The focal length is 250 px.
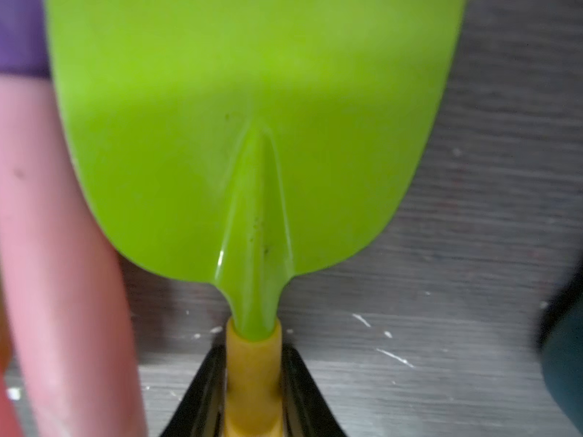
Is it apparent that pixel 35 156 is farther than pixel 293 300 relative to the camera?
No

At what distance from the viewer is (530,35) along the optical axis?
0.186 feet

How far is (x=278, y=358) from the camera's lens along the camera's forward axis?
7.4 centimetres

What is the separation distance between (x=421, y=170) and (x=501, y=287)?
53 millimetres

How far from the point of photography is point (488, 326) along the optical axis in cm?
9.8

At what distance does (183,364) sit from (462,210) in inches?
4.18

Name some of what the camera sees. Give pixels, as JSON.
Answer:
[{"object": "yellow-handled shovel", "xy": [254, 152]}]

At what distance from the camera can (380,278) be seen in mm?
82

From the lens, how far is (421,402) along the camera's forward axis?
0.12m

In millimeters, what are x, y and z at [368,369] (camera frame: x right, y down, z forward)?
(30, 57, 104)

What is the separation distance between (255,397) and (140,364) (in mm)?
51

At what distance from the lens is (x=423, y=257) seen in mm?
80

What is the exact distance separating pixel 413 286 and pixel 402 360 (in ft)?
0.12

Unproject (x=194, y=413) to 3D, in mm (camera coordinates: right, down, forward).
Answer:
(-25, 47, 60)

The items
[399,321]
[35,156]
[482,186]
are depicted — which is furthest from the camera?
[399,321]

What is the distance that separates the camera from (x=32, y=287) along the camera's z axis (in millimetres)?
44

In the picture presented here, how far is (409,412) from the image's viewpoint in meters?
0.12

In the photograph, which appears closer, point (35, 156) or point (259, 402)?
point (35, 156)
